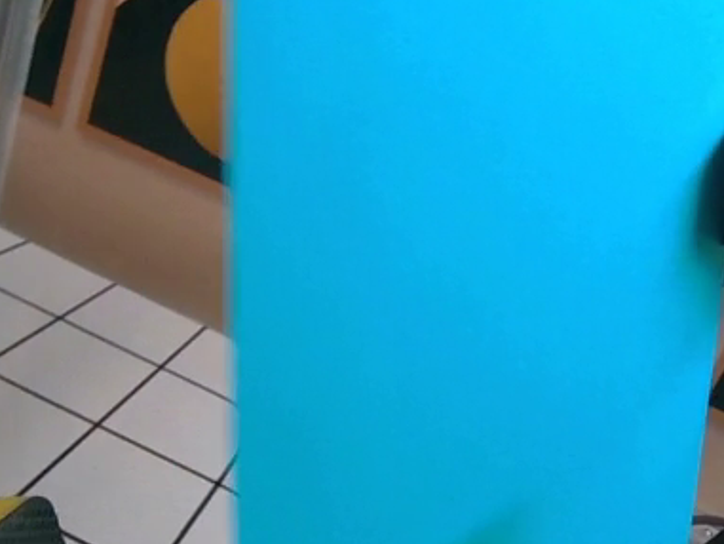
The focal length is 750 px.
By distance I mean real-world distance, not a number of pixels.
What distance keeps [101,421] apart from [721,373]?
1.874 ft

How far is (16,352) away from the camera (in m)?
0.60

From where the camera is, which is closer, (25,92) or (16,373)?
(16,373)

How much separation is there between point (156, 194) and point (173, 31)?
6.72 inches

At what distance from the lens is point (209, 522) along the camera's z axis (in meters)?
0.52

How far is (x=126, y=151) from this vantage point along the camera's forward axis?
0.81 metres

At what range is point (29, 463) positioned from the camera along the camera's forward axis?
0.51 m

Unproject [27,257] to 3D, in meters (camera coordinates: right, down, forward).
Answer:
(-0.321, -0.014, 0.732)

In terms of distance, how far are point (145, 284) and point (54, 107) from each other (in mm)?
212

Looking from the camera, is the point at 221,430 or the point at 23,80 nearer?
the point at 221,430

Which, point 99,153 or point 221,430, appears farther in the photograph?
point 99,153

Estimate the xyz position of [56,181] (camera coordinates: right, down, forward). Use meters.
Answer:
(-0.335, -0.099, 0.834)

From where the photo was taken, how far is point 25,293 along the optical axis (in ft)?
2.23

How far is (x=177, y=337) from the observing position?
70.8cm

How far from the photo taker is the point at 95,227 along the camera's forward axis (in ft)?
2.74

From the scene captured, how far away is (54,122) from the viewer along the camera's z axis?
2.677 ft

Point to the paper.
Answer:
(508, 219)

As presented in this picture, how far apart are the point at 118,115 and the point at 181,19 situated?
12.3cm
